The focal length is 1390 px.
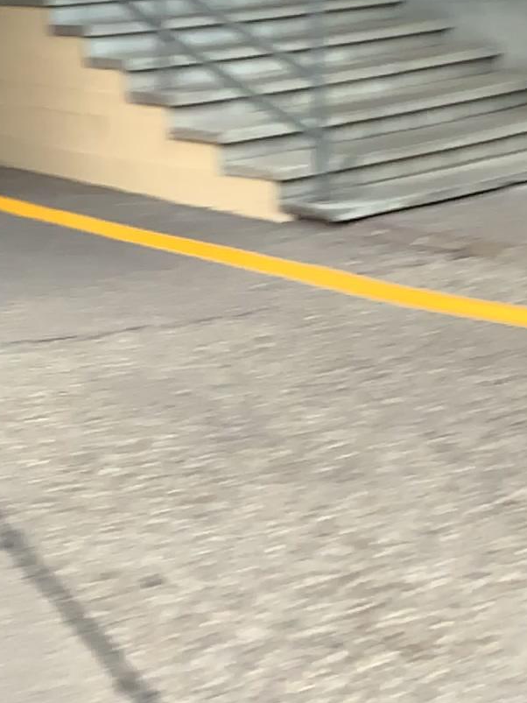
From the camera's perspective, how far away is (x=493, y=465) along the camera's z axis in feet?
11.3

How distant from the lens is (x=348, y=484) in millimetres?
3365

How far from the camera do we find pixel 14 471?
3.45m

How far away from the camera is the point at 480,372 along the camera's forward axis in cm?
406

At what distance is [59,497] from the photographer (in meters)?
3.31
